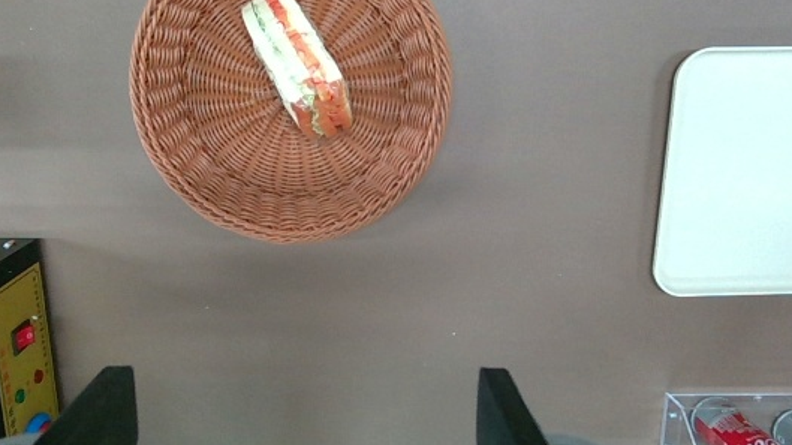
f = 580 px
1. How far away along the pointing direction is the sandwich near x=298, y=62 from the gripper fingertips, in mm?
about 331 mm
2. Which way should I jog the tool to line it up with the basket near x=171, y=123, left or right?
left
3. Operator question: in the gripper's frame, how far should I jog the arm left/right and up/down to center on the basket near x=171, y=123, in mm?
left: 161 mm, up: 50 mm
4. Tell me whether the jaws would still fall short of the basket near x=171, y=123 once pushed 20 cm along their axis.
yep
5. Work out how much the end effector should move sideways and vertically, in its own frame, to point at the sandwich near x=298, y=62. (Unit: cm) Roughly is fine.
left: 3 cm, up: 10 cm
